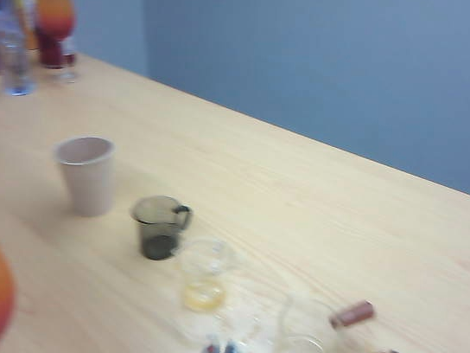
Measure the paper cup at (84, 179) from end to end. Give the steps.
True span ≈ 10.9 cm
Edges: (84, 137), (84, 215)
Span in pixels = 215 - 137 = 78 px
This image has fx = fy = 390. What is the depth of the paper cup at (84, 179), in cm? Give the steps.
Distance = focal length * true span / span in pixels = 390 * 10.9 / 78 = 54.5 cm
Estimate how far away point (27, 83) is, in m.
0.888
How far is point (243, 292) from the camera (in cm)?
45.9
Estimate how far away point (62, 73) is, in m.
0.979
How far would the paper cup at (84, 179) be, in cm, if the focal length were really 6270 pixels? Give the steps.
Distance = focal length * true span / span in pixels = 6270 * 10.9 / 78 = 876.2 cm
